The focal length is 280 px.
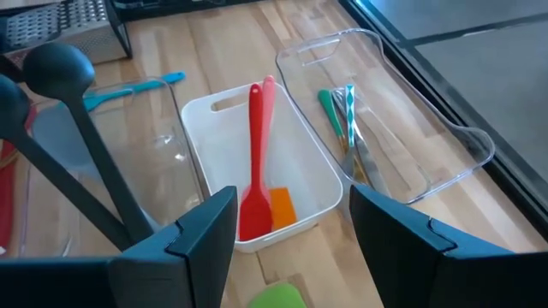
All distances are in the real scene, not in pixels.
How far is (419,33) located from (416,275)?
244.1 centimetres

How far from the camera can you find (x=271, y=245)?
0.342 m

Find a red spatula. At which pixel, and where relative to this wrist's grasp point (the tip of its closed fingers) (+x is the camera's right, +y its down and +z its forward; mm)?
(255, 162), offset (-32, -4, 244)

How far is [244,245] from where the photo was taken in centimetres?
28.9

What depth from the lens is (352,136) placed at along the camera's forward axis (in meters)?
0.434

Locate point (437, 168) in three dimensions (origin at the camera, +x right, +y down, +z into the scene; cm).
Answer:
(24.7, 2.7, 41.3)

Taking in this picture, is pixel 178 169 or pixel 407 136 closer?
pixel 178 169

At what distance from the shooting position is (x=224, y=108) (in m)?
0.404

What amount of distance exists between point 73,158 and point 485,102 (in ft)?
6.880

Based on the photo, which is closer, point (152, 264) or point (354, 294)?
point (152, 264)

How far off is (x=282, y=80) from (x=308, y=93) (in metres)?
0.055

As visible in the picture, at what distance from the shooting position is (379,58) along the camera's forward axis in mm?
546

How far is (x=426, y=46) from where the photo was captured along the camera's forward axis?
198.4cm

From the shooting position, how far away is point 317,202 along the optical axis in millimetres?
372

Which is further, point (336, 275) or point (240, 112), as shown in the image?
point (240, 112)

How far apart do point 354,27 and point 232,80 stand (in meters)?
0.306

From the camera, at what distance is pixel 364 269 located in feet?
1.087

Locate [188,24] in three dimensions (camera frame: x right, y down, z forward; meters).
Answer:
(-0.176, -0.266, 0.581)

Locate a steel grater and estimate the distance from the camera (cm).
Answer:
[59, 25], 46.1 cm
